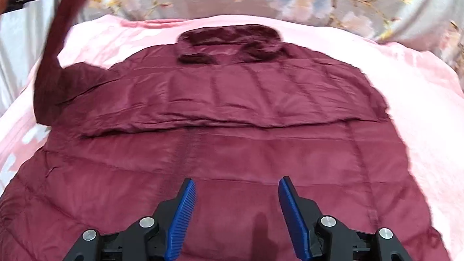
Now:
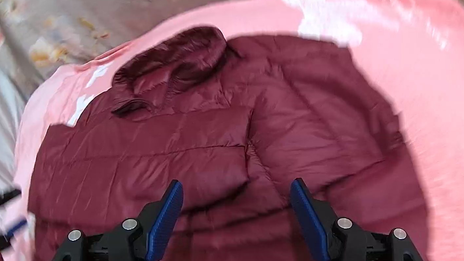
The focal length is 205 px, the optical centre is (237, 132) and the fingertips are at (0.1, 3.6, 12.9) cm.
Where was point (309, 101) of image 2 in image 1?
[338, 84]
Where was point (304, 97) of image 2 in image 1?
[335, 81]
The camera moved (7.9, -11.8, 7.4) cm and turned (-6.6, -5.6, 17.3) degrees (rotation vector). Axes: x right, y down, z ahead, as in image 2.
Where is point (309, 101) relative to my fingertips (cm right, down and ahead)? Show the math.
Same point in image 1: (338, 84)
Lens distortion: too large to triangulate
Estimated depth ≈ 16.6 cm
Right of the camera ≈ 6.2 cm
Down from the camera ≈ -2.6 cm
From the fingertips = (right, down, depth) - fingertips = (6.2, -2.6, 16.6) - (0.1, 3.6, 12.9) = (6.1, -6.2, 3.7) cm
Would the fingertips close on that exact spot? no
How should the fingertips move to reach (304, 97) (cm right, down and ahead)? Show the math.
Same point in image 1: (335, 81)
Lens distortion: too large to triangulate
Estimated depth ≈ 17.0 cm
Right of the camera ≈ 5.9 cm
Down from the camera ≈ -3.1 cm
From the fingertips = (right, down, depth) - fingertips = (5.9, -3.1, 17.0) - (0.1, 3.6, 12.9) = (5.8, -6.7, 4.1) cm
Would the fingertips close on that exact spot? no
